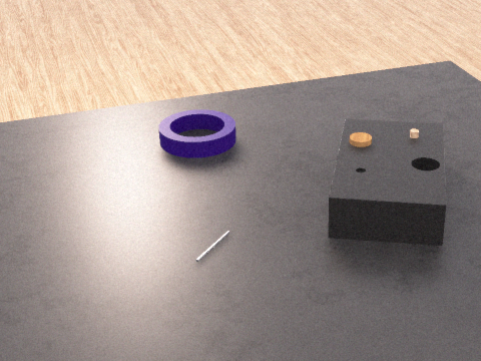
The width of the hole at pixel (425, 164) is 3.4 cm.
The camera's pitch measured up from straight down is 61°.
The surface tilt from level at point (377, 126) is 0°.
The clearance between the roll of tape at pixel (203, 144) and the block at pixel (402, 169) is 15.4 cm.
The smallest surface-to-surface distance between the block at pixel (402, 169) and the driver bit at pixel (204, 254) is 11.3 cm.
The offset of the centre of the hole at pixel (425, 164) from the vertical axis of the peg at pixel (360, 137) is 9.6 cm.
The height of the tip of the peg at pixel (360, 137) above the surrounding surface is 0.7 cm.
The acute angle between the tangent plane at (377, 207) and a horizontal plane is 90°.
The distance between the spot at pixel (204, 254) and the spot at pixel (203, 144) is 24.0 cm.
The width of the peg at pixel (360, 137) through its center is 2.8 cm.
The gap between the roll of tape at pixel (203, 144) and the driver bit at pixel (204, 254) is 19.6 cm.
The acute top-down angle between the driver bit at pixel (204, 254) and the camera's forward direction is 32°.
